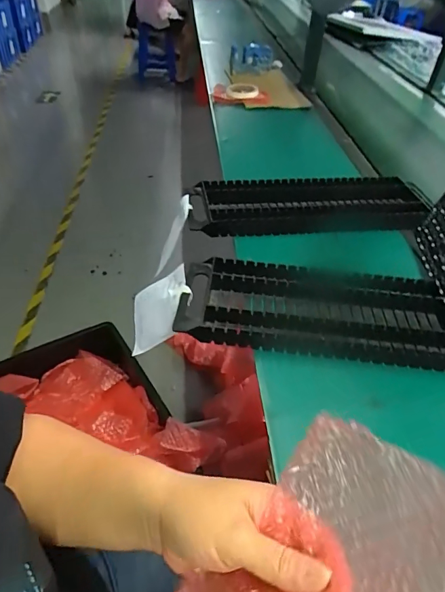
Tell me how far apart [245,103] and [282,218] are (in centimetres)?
62.0

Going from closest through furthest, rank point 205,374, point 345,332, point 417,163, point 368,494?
point 368,494
point 345,332
point 205,374
point 417,163

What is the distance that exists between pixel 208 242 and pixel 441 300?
1.183 feet

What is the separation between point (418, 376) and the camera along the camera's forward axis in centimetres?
47.9

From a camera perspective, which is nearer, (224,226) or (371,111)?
(224,226)

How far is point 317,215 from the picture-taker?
683mm

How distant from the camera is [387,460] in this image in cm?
23.3

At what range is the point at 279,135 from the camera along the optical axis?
42.65 inches

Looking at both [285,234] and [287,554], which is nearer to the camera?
[287,554]

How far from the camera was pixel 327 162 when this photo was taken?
3.529ft

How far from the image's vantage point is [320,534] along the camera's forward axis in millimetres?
245

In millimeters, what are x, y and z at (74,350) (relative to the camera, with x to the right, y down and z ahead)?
(-422, 155, 1127)

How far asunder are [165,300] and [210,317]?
0.088 m

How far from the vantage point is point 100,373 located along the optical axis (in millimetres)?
1110

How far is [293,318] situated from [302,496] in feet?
0.893

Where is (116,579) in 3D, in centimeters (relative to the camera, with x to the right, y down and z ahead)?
(-11.9, 31.9, 44.5)

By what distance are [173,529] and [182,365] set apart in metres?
1.108

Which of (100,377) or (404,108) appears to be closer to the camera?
(100,377)

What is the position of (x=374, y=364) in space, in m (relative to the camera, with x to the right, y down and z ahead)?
(0.186, 0.084, 0.486)

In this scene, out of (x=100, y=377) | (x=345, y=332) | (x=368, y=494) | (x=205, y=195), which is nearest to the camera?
(x=368, y=494)

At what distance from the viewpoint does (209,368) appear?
4.419 feet

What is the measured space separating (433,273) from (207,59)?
170.2 centimetres

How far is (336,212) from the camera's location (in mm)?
693
